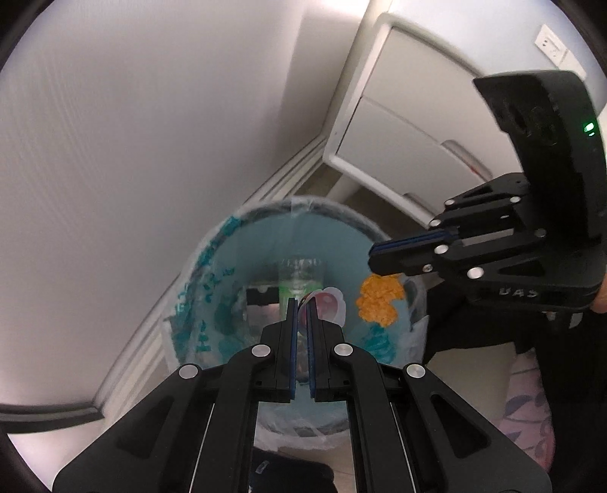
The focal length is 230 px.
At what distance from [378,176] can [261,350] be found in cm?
35.6

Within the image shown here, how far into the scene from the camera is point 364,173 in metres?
0.372

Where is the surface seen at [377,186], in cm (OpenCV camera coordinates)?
(12.6, -10.7, 37.3)

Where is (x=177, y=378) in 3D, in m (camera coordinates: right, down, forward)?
(-0.041, 0.041, 0.059)

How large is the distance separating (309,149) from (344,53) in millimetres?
256

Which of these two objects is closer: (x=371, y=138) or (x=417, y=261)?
(x=417, y=261)

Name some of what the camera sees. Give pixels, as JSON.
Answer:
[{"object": "crumpled orange wad", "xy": [379, 300]}]

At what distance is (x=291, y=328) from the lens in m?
0.094

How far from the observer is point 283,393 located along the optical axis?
2.55 inches

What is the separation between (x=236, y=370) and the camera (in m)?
0.065

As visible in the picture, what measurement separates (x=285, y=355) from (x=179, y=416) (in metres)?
0.044

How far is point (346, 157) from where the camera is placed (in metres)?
0.365

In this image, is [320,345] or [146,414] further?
[320,345]

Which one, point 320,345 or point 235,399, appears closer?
point 235,399

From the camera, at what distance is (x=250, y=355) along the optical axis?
0.239 feet

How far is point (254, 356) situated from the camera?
0.238 ft

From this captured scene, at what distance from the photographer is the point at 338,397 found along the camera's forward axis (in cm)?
6.7
